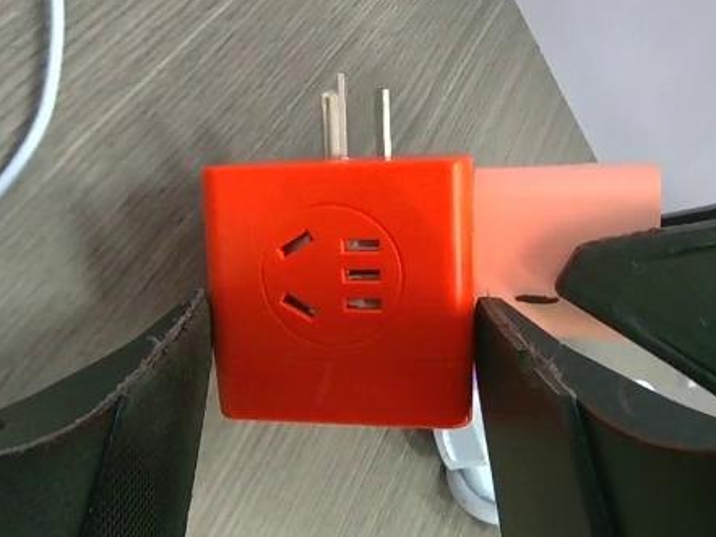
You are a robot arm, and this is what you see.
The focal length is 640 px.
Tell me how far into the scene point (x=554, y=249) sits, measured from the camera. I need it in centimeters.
14
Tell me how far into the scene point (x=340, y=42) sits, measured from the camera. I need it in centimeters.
23
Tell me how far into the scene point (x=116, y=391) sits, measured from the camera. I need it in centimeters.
9
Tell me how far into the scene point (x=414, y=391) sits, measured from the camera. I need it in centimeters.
14
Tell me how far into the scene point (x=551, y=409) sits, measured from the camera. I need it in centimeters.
9
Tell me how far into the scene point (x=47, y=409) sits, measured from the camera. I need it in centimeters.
8
